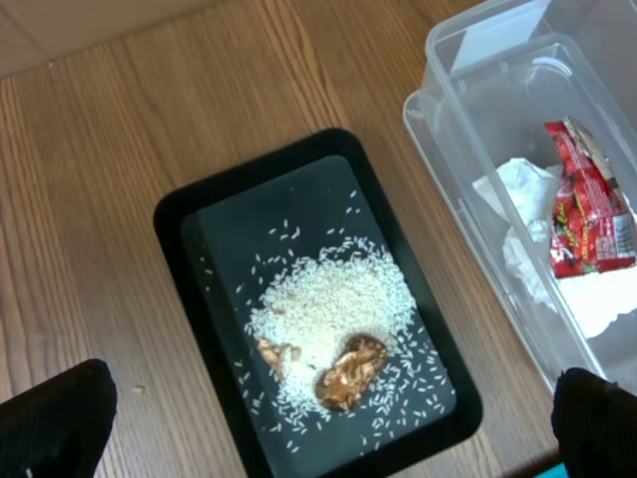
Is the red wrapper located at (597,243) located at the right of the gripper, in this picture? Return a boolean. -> True
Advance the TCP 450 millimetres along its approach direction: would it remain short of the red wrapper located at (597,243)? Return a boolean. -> False
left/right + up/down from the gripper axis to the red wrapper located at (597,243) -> Right: 203 millimetres / down: 98 millimetres
